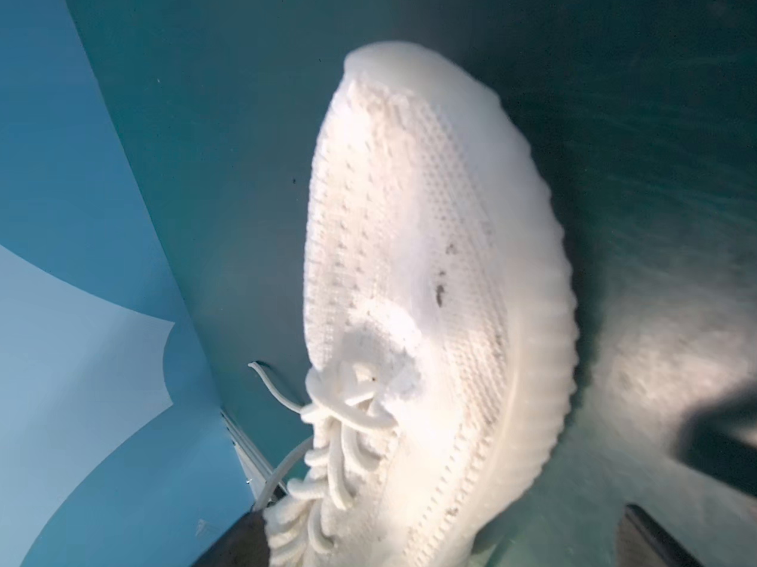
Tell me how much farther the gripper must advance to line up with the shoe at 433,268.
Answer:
1.0 in.
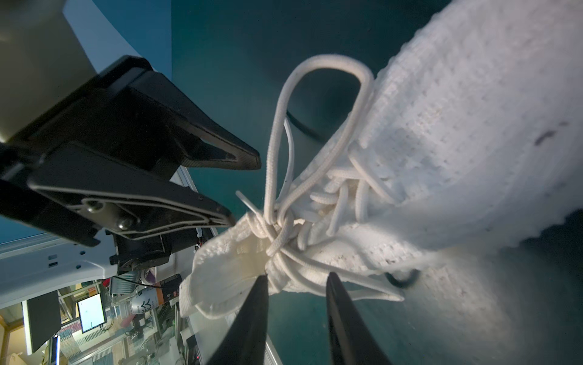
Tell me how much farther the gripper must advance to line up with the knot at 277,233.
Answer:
0.8 in.
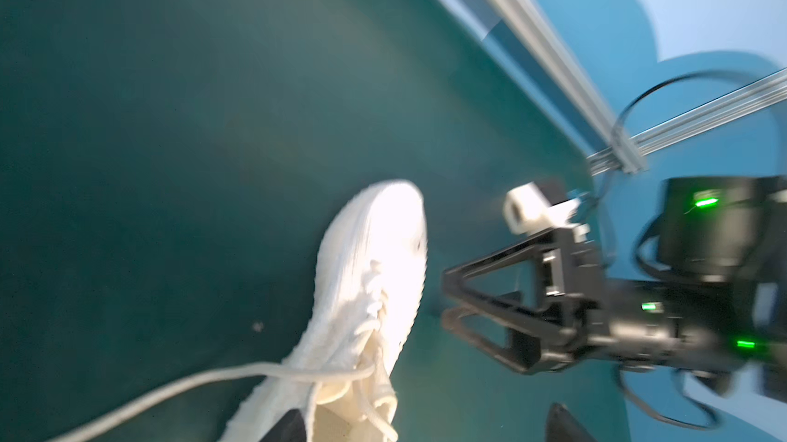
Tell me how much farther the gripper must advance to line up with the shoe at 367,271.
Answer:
4.5 in.
